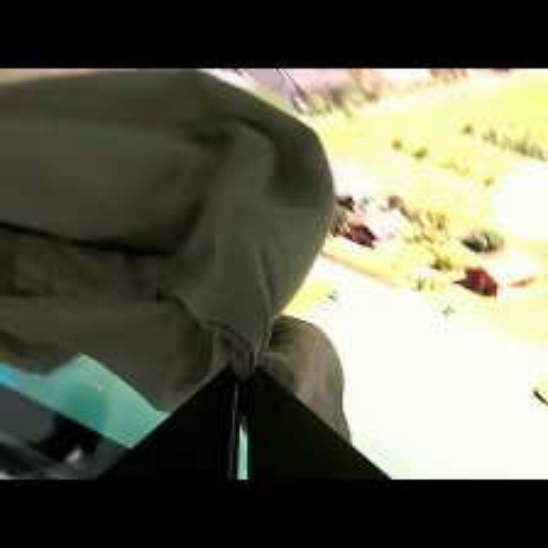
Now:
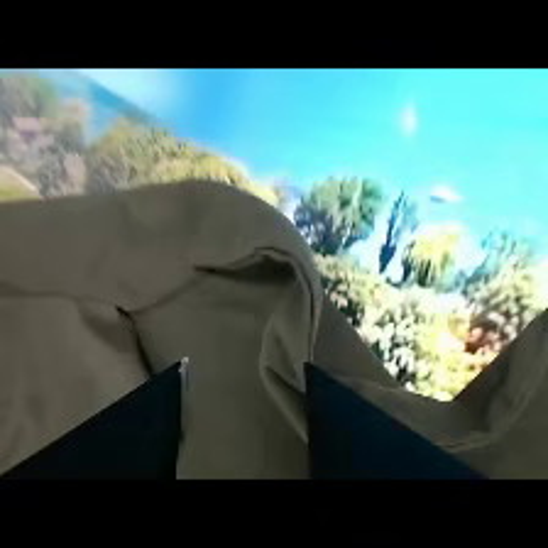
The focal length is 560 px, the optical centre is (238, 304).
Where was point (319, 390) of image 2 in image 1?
on the gripper
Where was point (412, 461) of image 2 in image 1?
on the gripper
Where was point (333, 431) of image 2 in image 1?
on the gripper
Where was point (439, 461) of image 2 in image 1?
on the gripper
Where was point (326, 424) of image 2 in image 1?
on the gripper
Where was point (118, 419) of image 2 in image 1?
on the gripper
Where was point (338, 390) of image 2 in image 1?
on the gripper
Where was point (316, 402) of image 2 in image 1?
on the gripper
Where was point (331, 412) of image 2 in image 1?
on the gripper
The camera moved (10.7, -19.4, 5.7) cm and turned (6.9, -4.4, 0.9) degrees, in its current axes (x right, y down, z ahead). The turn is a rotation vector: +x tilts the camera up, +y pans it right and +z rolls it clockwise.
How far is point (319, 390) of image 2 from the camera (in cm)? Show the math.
Same point in image 1: it moves with the camera, so can't triangulate
Depth ≈ 17.1 cm
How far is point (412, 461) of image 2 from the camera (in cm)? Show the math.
Same point in image 1: it moves with the camera, so can't triangulate
Depth ≈ 12.7 cm
